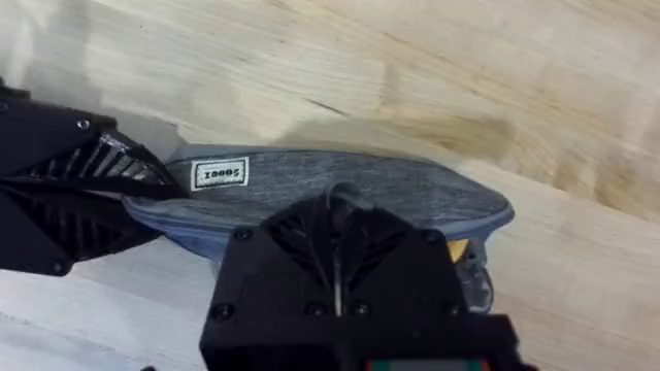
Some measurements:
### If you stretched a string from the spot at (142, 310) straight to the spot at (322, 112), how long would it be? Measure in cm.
The segment joining the spot at (142, 310) and the spot at (322, 112) has a length of 20.2 centimetres.

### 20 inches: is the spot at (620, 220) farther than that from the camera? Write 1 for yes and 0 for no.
0

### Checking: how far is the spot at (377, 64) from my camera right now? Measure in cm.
From the viewpoint of this photo, the spot at (377, 64) is 27.9 centimetres away.

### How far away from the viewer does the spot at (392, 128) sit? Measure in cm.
The depth of the spot at (392, 128) is 28.2 centimetres.

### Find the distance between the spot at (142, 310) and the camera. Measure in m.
In camera coordinates, the spot at (142, 310) has a depth of 0.285 metres.

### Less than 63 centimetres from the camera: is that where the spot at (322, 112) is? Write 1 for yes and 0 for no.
1

